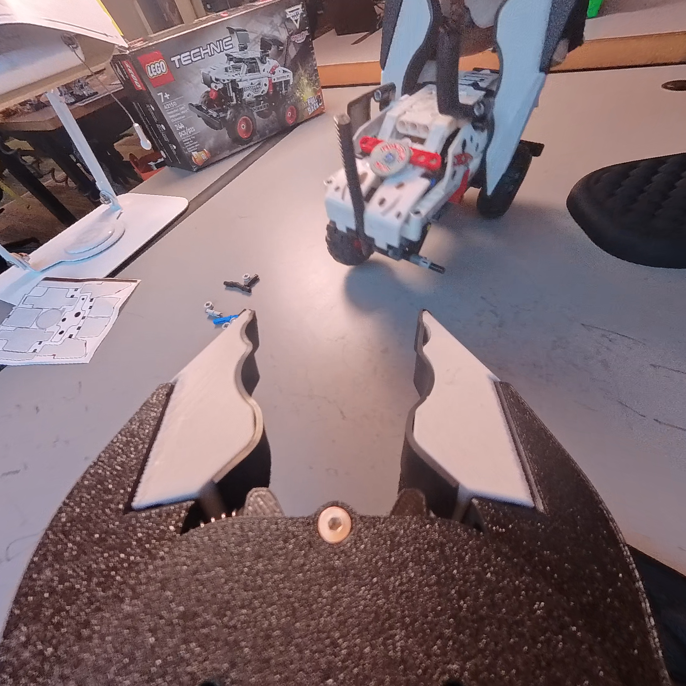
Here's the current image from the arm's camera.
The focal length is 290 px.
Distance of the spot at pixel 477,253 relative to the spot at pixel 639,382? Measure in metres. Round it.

About 0.14 m apart.

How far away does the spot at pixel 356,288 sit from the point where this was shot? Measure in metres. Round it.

Maybe 0.25 m.

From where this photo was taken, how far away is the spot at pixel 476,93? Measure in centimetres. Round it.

About 19 cm from the camera.

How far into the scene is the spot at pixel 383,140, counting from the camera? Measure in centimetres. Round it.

18 cm.

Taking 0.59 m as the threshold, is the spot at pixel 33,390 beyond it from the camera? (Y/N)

N

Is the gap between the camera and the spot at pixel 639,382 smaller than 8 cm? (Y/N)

N

